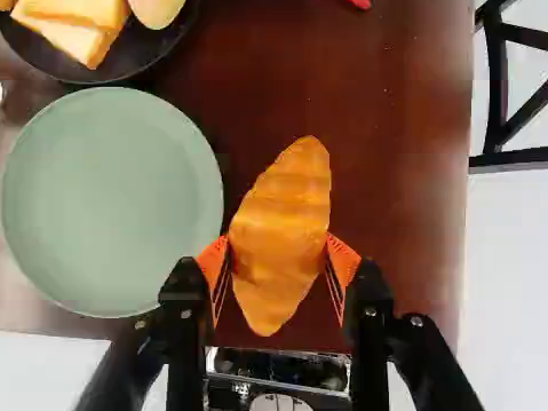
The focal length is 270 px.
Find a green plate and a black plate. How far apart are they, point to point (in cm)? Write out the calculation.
Green plate: at (111, 195), depth ≈ 30.4 cm
Black plate: at (140, 47), depth ≈ 31.0 cm
Gap across the image ≈ 17.3 cm
Depth gap = 31.0 − 30.4 = 0.6 cm
Total distance = √(gap across the image² + depth gap²) = √(17.3² + 0.6²) = 17.3 cm
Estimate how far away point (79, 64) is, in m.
0.310
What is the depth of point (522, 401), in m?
1.034
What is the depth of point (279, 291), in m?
0.176
